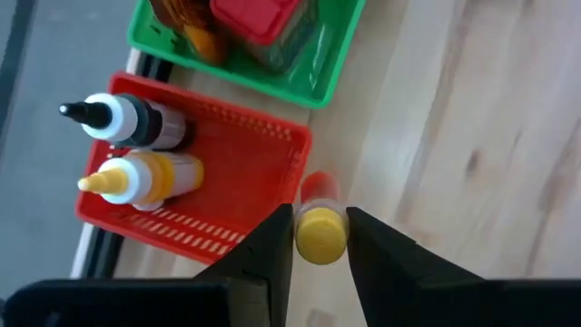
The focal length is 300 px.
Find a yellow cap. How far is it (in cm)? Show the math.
Pixel: (321, 228)
Edges: (321, 207), (321, 263)
Size in pixels = 263 - 207 = 56 px
True size ~ 1.7 cm
Distance from the camera = focal length * true size / size in pixels = 300 * 1.7 / 56 = 9.1 cm
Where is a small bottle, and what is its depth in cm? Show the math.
Pixel: (123, 119)
Edges: (120, 146), (125, 94)
Size in pixels = sqrt((125 - 120)**2 + (146 - 94)**2) = 52 px
True size ~ 3.2 cm
Distance from the camera = focal length * true size / size in pixels = 300 * 3.2 / 52 = 18.5 cm
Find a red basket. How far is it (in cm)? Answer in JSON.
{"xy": [251, 146], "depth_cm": 26.0}
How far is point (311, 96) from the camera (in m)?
0.254
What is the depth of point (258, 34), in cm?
17.7
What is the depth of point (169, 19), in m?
0.150
